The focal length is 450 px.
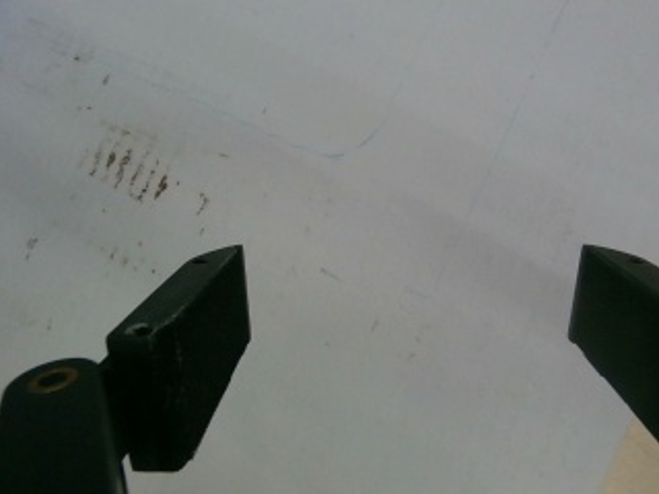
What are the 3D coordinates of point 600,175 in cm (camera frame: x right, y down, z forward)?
(15.3, -4.0, 24.0)

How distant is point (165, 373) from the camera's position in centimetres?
7.0

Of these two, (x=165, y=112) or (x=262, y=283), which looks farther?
(x=165, y=112)

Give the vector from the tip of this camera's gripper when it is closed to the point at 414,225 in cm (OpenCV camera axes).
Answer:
(3.2, -1.9, 15.1)

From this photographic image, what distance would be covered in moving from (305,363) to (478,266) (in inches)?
4.56

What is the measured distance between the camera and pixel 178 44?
32.0cm

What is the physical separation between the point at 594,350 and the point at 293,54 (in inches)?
10.48

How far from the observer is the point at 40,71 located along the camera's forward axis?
0.346m

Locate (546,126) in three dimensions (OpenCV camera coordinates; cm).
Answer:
(12.7, -7.0, 25.1)

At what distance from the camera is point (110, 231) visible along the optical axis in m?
0.312

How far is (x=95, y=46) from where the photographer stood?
33.7 centimetres

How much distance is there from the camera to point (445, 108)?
0.267 meters

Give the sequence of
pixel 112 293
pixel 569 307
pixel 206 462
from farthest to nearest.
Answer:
pixel 112 293, pixel 206 462, pixel 569 307

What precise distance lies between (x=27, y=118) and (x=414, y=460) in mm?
354

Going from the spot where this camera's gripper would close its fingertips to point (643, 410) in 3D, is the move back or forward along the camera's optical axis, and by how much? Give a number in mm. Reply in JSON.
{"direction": "back", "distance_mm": 34}

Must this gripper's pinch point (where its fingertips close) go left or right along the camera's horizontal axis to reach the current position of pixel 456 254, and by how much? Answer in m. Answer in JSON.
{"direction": "right", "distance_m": 0.055}

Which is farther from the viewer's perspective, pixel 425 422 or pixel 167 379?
pixel 425 422

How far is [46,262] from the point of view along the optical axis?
32.2cm

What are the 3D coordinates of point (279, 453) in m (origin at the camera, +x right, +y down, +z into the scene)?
(-0.029, 0.121, 0.264)

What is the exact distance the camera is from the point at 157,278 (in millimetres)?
299

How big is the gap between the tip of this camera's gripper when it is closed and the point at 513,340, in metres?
0.160

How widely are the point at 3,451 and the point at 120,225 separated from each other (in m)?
0.279

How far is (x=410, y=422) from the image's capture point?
248mm

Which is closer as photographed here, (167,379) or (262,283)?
(167,379)

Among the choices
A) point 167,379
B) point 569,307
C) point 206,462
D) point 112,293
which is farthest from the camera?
point 112,293

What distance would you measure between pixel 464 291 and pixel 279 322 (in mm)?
112

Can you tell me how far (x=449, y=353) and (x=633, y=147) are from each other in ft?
0.511
